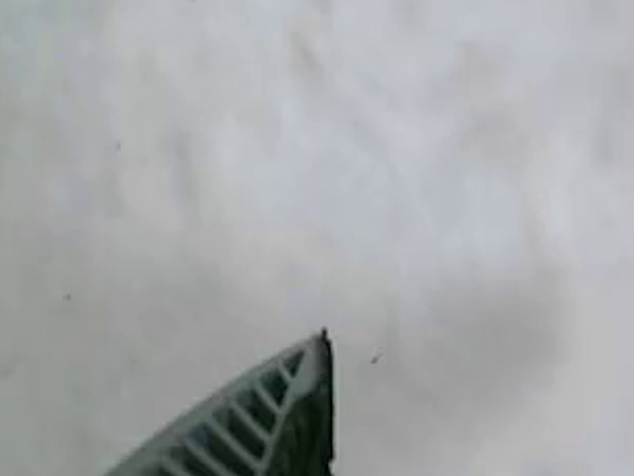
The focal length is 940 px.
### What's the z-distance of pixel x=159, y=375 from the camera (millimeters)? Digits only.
172

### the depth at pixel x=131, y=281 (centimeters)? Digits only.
17.5

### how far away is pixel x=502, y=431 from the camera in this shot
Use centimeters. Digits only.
15.4

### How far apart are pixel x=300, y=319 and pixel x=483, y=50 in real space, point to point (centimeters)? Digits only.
5.7

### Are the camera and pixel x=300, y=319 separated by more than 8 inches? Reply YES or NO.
NO

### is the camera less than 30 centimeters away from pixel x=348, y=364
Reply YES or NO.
YES

